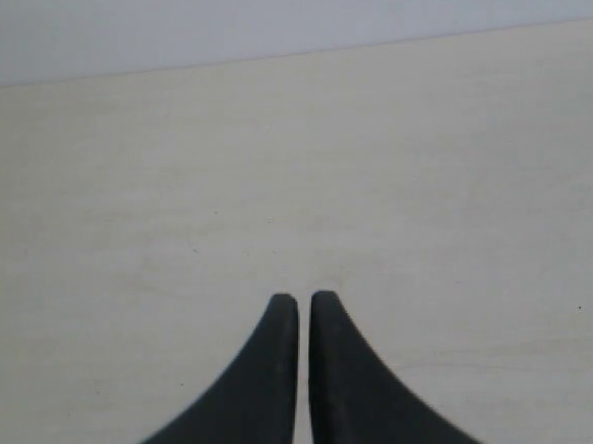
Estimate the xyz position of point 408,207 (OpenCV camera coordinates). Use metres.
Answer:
(0.087, -0.012, 0.391)

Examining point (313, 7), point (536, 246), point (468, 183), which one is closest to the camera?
point (536, 246)

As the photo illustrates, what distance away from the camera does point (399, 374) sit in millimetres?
289

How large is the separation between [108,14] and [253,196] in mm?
352

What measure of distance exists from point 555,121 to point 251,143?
0.281 m

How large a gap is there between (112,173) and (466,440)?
1.531 ft

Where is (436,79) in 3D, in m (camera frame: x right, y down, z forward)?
(0.152, -0.155, 0.539)

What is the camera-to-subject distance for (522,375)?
279 millimetres

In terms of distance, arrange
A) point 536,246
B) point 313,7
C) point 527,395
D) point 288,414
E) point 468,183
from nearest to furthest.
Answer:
1. point 288,414
2. point 527,395
3. point 536,246
4. point 468,183
5. point 313,7

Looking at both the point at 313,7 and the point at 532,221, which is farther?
the point at 313,7

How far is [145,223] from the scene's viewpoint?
1.375 feet

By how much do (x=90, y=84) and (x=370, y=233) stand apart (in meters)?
0.457

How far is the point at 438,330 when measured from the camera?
1.006ft

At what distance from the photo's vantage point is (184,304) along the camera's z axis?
1.146 ft

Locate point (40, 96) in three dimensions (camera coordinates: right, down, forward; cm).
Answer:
(-32.2, -15.8, 63.8)

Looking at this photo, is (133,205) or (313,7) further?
(313,7)

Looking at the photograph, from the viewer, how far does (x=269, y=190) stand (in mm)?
430

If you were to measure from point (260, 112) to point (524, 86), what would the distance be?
0.893 ft

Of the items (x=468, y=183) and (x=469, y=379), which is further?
(x=468, y=183)

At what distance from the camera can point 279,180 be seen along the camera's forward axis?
43.9cm

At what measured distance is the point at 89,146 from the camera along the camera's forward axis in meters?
0.526

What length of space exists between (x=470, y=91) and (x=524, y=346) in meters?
0.304

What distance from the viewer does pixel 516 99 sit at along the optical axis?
48.7 centimetres
